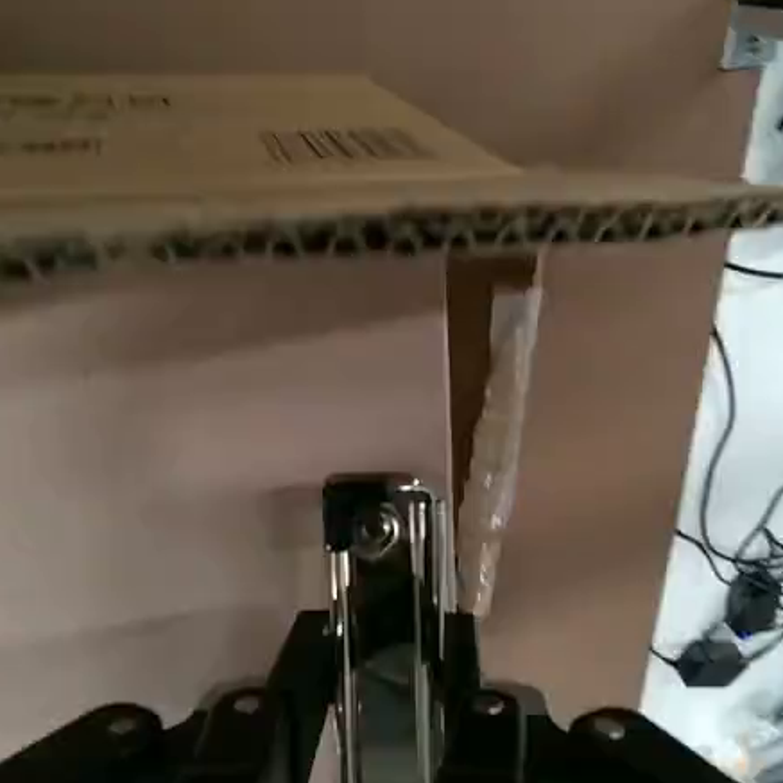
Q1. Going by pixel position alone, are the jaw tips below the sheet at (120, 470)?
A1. Yes.

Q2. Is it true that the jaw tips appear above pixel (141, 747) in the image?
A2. Yes.

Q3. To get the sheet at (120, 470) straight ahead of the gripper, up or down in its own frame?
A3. Move up.

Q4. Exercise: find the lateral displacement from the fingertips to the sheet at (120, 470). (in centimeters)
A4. Best guess: 6.2 cm to the left.

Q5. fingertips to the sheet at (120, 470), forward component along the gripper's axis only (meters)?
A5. 0.008 m ahead.

